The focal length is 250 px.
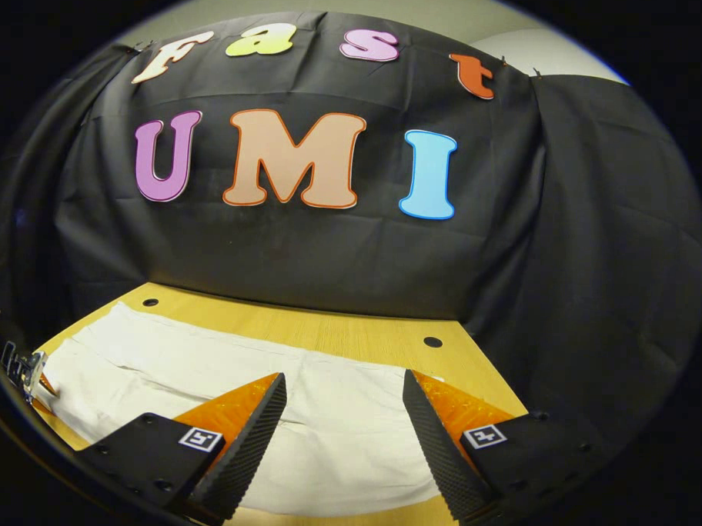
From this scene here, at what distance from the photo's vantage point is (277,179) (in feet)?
1.95

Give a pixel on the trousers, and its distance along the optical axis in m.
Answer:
(327, 434), 0.284 m

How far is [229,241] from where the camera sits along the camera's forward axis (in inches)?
25.09

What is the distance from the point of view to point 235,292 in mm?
692

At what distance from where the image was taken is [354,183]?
0.63 m

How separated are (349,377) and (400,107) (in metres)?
0.81

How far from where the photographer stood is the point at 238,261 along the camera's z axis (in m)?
0.66

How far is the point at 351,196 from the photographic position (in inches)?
25.02

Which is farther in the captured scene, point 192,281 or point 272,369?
point 192,281

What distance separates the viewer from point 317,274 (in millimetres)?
685

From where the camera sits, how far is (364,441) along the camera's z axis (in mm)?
276

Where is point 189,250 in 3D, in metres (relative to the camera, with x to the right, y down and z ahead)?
(-0.489, -0.049, 0.635)

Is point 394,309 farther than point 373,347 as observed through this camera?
Yes

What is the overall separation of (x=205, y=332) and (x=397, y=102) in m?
0.88

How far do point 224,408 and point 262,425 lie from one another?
0.02 meters

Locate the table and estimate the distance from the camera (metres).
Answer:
[343,334], 0.621 metres

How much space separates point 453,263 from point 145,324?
87.9 cm

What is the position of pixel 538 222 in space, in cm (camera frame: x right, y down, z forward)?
(67.8, -17.3, 69.4)

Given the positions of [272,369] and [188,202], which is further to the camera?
[188,202]
